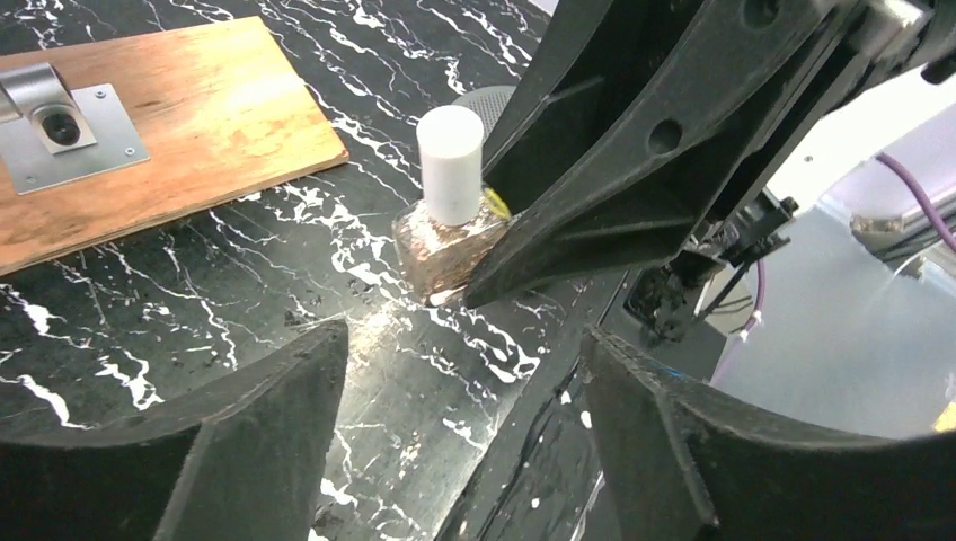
* **foreground pick, the grey perforated spool at 486,100 vs the white cap at 449,130:** white cap
* **the white cap at 449,130 - width (mm):** 14
